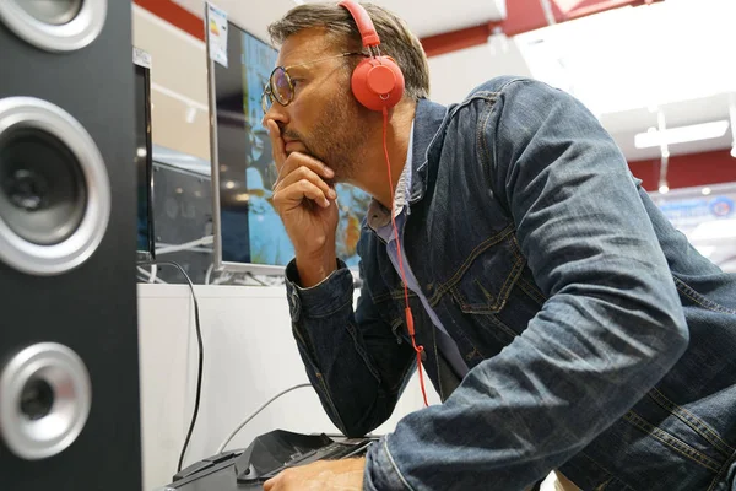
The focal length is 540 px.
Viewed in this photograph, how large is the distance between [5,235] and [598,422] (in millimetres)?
486

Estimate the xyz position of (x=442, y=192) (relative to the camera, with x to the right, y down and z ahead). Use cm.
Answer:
(11, -8, 82)

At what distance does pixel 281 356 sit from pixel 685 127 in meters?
5.18

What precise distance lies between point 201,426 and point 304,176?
0.51m

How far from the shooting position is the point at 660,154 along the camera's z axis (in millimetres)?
5941

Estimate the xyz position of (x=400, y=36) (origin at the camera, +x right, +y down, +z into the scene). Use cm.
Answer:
(6, -40, 105)

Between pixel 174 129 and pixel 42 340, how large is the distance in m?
2.55

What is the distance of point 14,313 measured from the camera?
1.07ft

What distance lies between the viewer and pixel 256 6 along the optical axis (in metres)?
2.49

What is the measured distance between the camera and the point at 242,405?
3.79 ft

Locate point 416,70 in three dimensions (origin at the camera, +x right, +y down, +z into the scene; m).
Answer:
(0.09, -0.34, 1.06)

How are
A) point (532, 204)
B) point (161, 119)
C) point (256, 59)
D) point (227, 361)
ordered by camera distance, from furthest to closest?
point (161, 119) → point (256, 59) → point (227, 361) → point (532, 204)

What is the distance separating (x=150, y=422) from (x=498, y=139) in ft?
2.38

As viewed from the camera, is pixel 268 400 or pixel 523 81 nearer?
pixel 523 81

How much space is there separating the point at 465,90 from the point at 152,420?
341 cm

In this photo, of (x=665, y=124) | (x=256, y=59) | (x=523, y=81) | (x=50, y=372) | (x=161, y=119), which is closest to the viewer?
(x=50, y=372)

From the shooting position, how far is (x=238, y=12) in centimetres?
253

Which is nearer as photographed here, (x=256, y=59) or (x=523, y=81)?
(x=523, y=81)

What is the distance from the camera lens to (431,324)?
94 centimetres

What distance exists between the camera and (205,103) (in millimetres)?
2863

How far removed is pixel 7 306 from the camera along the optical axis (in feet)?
1.07

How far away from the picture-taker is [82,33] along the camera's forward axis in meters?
0.37

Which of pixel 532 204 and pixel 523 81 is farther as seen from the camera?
pixel 523 81
